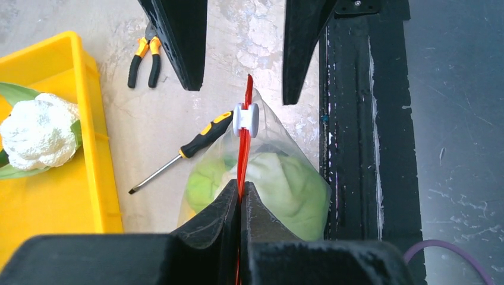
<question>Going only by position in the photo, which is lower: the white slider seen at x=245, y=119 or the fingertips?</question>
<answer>the fingertips</answer>
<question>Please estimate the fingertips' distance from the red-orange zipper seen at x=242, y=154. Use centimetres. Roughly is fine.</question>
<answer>4 cm</answer>
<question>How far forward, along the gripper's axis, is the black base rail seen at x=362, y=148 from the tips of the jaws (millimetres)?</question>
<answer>148 mm</answer>
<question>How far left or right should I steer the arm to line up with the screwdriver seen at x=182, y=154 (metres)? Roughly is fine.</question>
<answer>left: 0.10 m</answer>
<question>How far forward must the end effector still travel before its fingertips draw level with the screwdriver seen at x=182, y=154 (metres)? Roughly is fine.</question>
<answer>0.16 m</answer>
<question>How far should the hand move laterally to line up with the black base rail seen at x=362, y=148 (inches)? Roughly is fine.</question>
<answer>right: 6 in</answer>
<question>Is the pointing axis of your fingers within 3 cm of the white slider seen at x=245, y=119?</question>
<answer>no</answer>
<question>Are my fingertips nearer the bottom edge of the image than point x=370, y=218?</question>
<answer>no</answer>
